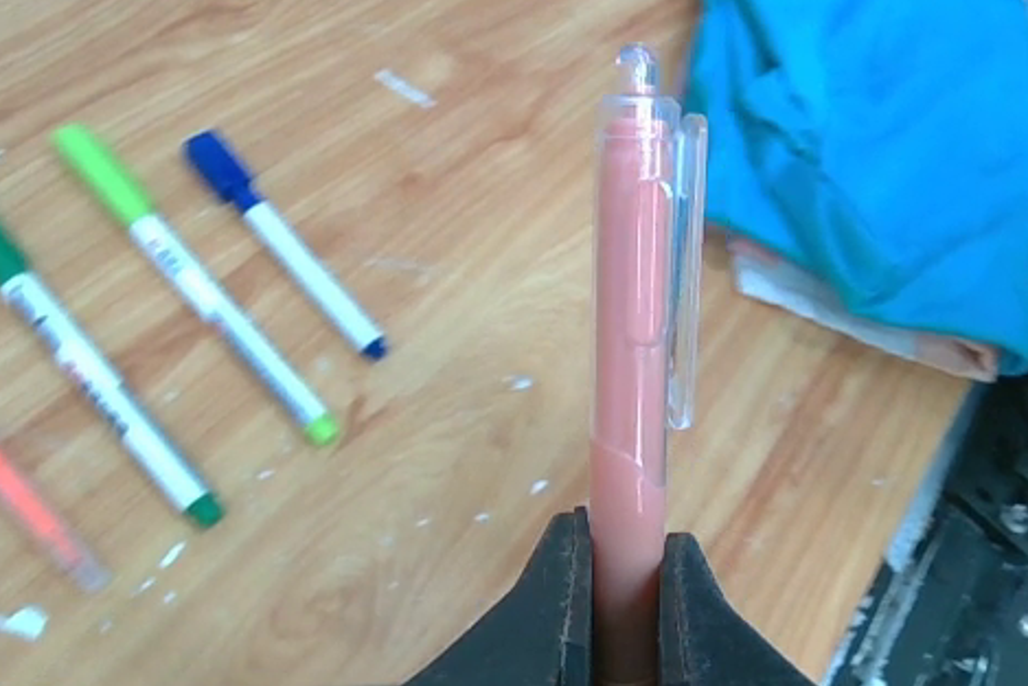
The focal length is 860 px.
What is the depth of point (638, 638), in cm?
12.5
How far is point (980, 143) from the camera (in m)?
0.48
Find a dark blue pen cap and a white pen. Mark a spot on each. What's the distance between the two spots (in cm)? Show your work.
Dark blue pen cap: pixel (213, 158), depth ≈ 30.9 cm
White pen: pixel (86, 154), depth ≈ 29.2 cm
Difference in the image plane ≈ 3.6 cm
Depth difference = 30.9 - 29.2 = 1.7 cm
Distance = sqrt(difference in the image plane^2 + depth difference^2) = sqrt(3.6^2 + 1.7^2) = 4.0 cm
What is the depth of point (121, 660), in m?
0.25
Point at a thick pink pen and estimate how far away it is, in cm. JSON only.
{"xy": [652, 147], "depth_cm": 11.0}
